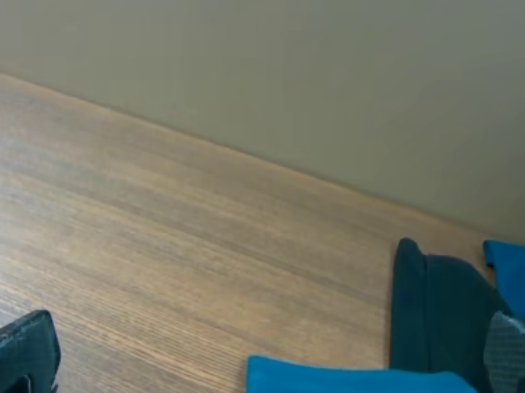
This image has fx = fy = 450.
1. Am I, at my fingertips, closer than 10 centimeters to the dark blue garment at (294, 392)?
No
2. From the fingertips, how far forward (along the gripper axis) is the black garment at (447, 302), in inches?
10.4
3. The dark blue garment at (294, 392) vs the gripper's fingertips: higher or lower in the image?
Lower
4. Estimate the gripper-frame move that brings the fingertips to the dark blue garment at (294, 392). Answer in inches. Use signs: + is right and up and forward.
0.3, -7.5, 5.5
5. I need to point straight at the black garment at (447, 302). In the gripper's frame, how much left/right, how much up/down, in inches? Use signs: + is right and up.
6.1, -8.7
